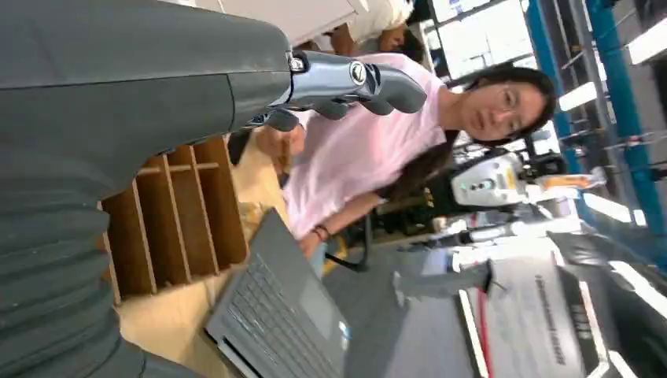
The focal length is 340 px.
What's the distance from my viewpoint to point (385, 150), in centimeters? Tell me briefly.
Point (385, 150) has a depth from the camera of 94.7cm.
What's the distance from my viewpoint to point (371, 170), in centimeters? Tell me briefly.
Point (371, 170) has a depth from the camera of 96.3cm.
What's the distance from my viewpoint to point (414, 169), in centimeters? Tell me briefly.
Point (414, 169) has a depth from the camera of 99.6cm.
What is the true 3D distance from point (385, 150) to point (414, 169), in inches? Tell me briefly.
In the real scene, point (385, 150) and point (414, 169) are separated by 4.6in, point to point.
